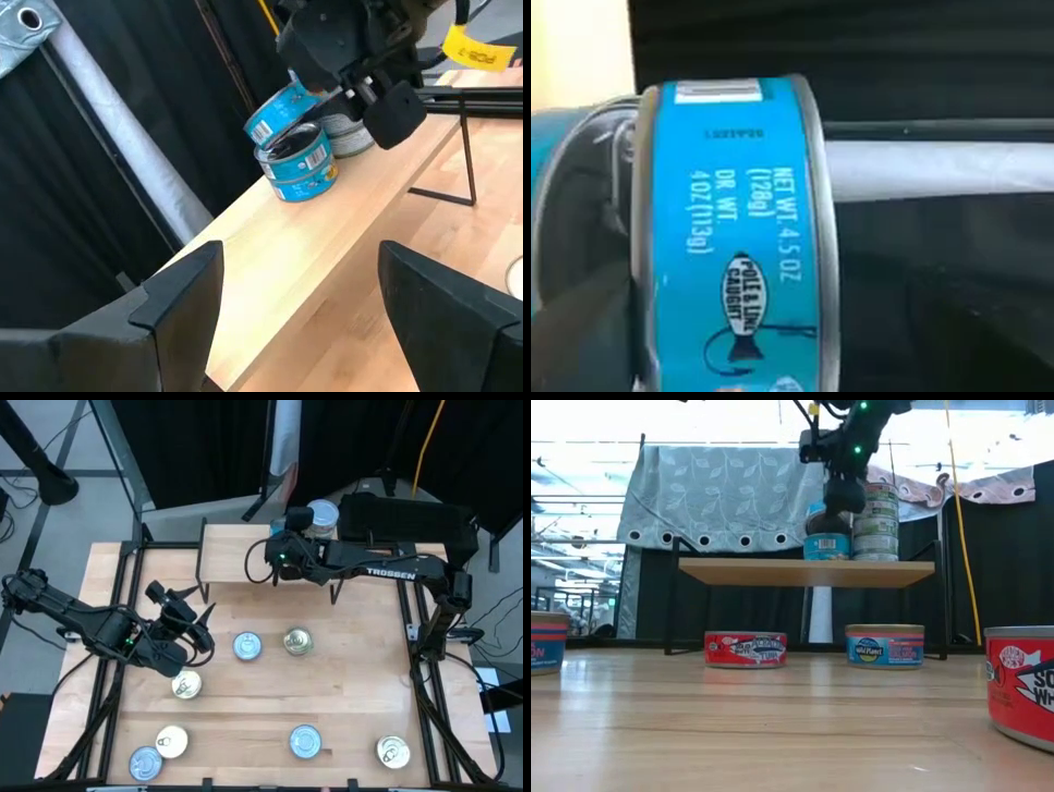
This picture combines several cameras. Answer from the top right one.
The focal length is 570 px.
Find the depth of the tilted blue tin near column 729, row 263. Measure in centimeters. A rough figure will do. The depth is 9 centimeters.
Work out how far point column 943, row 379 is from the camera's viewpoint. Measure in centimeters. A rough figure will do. Roughly 9 centimeters from the viewpoint.
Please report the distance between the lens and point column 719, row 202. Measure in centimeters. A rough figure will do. Roughly 9 centimeters.
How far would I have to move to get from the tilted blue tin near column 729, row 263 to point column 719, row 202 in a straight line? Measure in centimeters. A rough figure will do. Somewhere around 1 centimeter.
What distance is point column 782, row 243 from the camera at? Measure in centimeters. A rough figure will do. Depth: 9 centimeters.
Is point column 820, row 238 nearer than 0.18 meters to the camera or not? yes
